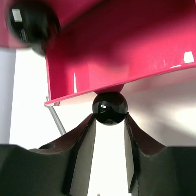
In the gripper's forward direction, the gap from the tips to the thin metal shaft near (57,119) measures 11.6 cm.
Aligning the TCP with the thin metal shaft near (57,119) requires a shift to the left.
